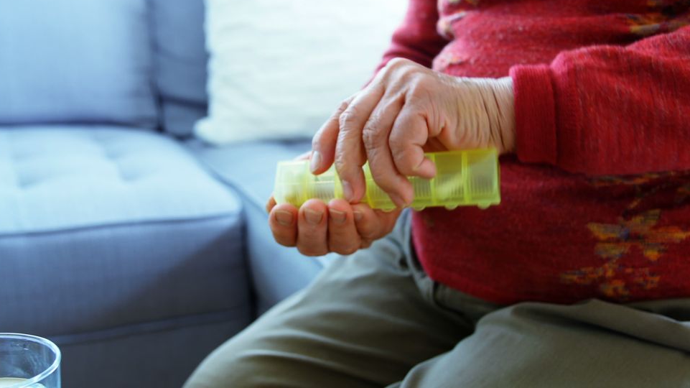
- Camera-to-yellow pill organizer range? Use mm. Roughly is fine.
- around 873 mm
- Camera-to-surface at [422, 291] range? Use mm. Roughly is fine.
- around 1055 mm
- Camera-to-surface at [670, 138] range? Use mm. Roughly is fine.
- around 835 mm
- Camera-to-surface at [683, 64] range? Use mm. Roughly is fine.
- around 837 mm
- Camera-to-surface at [518, 245] range? Use mm. Roughly is fine.
- around 961 mm
